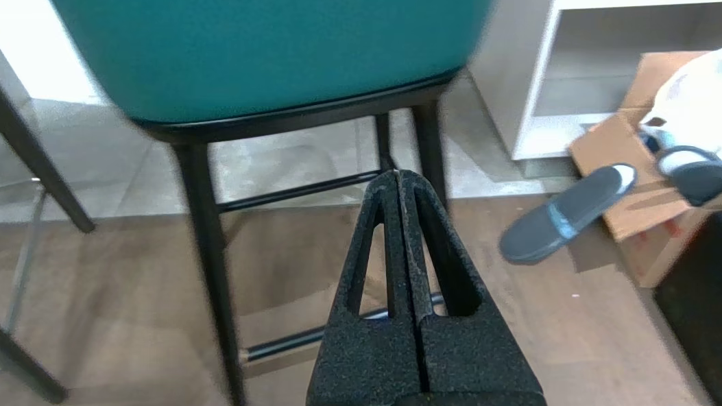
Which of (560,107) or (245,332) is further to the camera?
(560,107)

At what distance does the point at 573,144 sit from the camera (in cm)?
98.1

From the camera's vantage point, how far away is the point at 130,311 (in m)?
0.879

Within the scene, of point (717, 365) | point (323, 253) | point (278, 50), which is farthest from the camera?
point (323, 253)

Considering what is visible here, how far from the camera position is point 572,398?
0.730 metres

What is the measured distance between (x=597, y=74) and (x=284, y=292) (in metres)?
1.037

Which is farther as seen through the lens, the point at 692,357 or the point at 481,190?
the point at 481,190

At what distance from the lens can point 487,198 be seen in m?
1.067

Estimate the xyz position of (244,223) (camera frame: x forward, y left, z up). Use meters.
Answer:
(1.038, 0.273, -0.048)

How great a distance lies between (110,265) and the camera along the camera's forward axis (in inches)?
37.91

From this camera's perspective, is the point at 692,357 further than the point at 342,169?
No

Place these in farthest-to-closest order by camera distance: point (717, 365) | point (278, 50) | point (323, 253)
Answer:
point (323, 253), point (717, 365), point (278, 50)

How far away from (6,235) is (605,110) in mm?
1501

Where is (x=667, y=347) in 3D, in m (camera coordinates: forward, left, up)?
(0.787, -0.555, -0.261)

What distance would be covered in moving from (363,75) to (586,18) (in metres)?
1.026

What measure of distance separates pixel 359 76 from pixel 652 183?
2.186 ft

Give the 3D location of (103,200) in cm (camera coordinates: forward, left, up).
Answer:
(110.7, 64.7, 0.6)

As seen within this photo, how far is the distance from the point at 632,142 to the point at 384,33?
28.32 inches

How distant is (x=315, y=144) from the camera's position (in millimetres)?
1247

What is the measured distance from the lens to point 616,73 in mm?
1229

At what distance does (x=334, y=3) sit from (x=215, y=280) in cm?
37.2

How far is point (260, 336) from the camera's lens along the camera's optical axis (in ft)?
2.715

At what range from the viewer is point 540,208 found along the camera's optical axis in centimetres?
91.2
